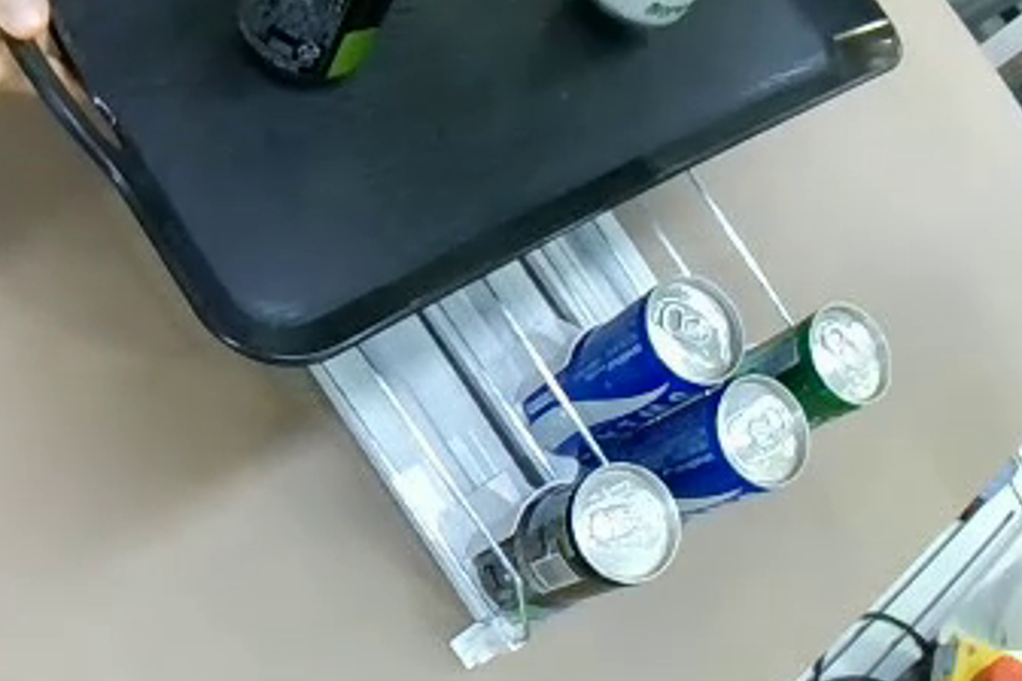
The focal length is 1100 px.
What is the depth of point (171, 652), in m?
0.505
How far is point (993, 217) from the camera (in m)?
0.795
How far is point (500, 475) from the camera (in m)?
0.578
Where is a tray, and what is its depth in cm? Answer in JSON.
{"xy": [308, 214], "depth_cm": 41.3}
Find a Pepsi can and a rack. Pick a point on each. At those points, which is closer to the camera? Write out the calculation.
Pepsi can: pixel (667, 351), depth ≈ 46.9 cm
Rack: pixel (430, 396), depth ≈ 57.3 cm
Compare the depths: 46.9 < 57.3
Closer to the camera: Pepsi can
